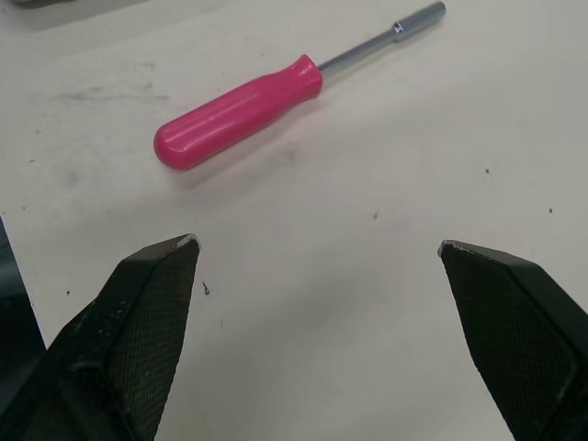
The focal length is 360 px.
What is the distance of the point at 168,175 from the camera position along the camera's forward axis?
16.9 cm

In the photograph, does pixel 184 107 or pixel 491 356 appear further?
pixel 184 107

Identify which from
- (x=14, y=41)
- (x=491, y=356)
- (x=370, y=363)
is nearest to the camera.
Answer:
(x=491, y=356)

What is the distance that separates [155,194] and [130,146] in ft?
0.09

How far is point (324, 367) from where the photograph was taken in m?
0.15

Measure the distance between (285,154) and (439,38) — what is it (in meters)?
0.11

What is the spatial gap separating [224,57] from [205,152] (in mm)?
56

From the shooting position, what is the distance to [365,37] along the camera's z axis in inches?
7.54

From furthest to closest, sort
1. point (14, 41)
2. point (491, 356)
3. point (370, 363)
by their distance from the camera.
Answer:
1. point (14, 41)
2. point (370, 363)
3. point (491, 356)

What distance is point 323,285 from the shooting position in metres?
0.16

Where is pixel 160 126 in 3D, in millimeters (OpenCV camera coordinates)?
(-65, -47, 173)

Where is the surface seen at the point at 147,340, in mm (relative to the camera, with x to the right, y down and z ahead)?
(-27, 22, 67)

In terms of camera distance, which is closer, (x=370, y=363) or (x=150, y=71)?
(x=370, y=363)

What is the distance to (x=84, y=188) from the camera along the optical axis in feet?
0.54

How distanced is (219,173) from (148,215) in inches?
1.48

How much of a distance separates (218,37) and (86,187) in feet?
0.33

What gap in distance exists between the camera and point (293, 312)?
6.14 inches

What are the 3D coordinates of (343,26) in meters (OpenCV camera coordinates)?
(0.026, -0.106, 0.191)

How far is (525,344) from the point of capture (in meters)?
0.07

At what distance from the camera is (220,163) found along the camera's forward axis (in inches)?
6.76

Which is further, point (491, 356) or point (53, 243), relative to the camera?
point (53, 243)

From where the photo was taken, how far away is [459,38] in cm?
19.6

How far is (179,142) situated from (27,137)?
0.08 m
